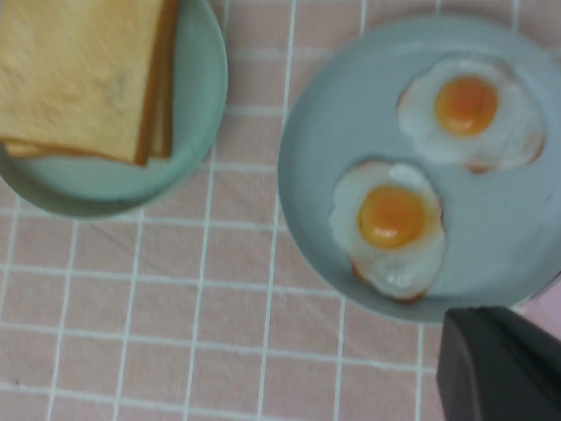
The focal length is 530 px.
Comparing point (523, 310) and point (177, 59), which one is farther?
point (177, 59)

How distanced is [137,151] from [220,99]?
67mm

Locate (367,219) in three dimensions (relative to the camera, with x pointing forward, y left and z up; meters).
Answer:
(0.332, -0.054, -0.006)

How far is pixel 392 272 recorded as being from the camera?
0.328 metres

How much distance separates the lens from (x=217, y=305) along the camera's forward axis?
35.0 cm

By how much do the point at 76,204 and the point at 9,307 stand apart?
0.290 feet

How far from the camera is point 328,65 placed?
1.132 ft

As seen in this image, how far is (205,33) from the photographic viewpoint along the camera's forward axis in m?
0.371

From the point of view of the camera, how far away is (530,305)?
0.301 meters

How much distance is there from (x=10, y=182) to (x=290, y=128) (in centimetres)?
20.0

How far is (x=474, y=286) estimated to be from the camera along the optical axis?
1.061 feet

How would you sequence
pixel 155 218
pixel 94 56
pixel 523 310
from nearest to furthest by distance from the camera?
pixel 523 310, pixel 94 56, pixel 155 218

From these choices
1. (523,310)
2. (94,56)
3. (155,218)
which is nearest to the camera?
(523,310)

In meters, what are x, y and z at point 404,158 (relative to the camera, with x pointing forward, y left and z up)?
(0.341, -0.079, 0.033)

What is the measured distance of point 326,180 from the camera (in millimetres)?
346

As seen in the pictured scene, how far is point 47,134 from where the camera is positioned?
33.9 centimetres

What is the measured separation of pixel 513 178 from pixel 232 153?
18.0 centimetres

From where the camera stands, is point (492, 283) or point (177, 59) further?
point (177, 59)

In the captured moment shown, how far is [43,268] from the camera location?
0.375 metres

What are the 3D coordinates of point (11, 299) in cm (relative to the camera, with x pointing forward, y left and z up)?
(37.5, 19.2, -6.3)

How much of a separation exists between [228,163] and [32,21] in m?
0.156

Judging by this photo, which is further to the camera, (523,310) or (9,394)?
(9,394)

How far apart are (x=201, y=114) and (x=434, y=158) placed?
0.522ft
